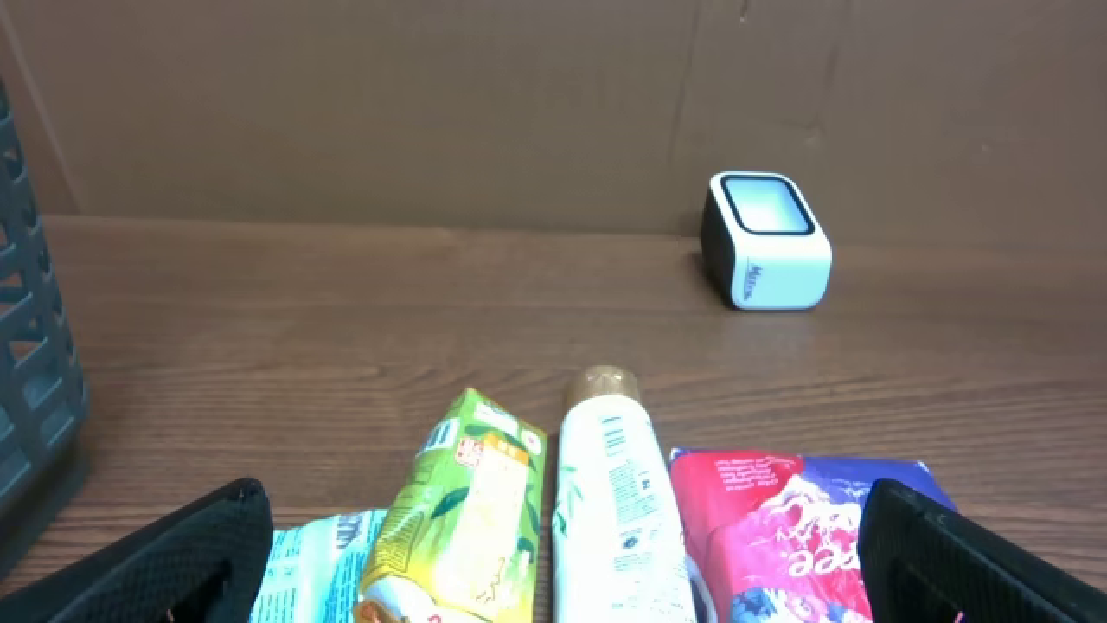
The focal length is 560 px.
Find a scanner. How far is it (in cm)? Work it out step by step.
Location: (767, 241)
Edges: (699, 241), (829, 241)
Apparent size = 829 - 699 = 130 px
Actual size ≈ 11.5 cm
Distance from the camera = focal length * actual size / apparent size = 560 * 11.5 / 130 = 49.5 cm
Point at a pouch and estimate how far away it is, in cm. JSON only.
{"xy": [471, 518], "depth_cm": 24.0}
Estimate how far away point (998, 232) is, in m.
0.651
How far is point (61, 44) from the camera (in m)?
0.530
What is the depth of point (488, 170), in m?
0.600
